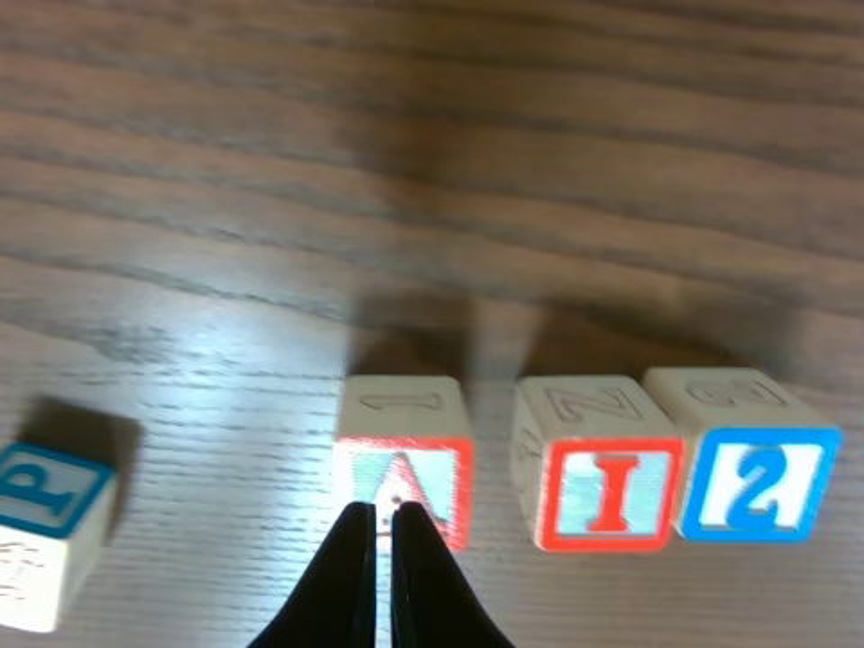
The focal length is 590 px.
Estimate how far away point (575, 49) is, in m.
0.124
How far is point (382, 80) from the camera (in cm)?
12.6
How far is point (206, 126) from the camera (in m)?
0.129
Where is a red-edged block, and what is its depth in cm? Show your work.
Position in the image: (612, 476)
Edge pixels: (546, 495), (675, 495)
Size in pixels = 675 − 546 = 129 px
Real size ≈ 2.8 cm
Depth = focal length × real size / size in pixels = 590 × 2.8 / 129 = 12.8 cm
